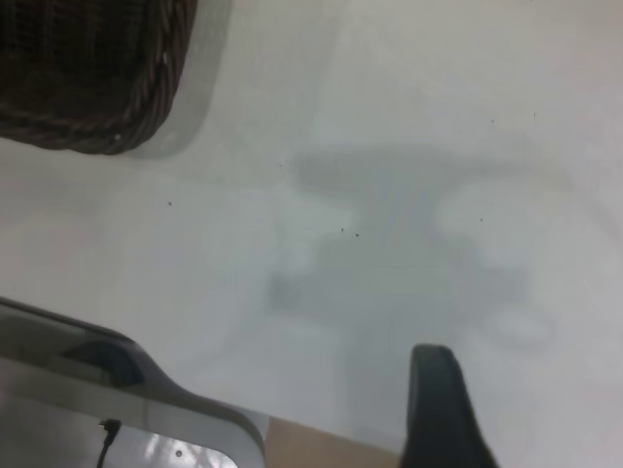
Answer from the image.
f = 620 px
Q: In this photo, does point 132,135 lie less than 20 inches from the point the shot was taken from? Return a boolean.
A: True
Q: For this image, determine the depth of point 335,414.
A: 15.5 inches
Q: Give me the range from the camera to point 589,57.
A: 14.9 inches
Q: What's the z-distance of point 592,25 from the camera?
A: 14.9 inches
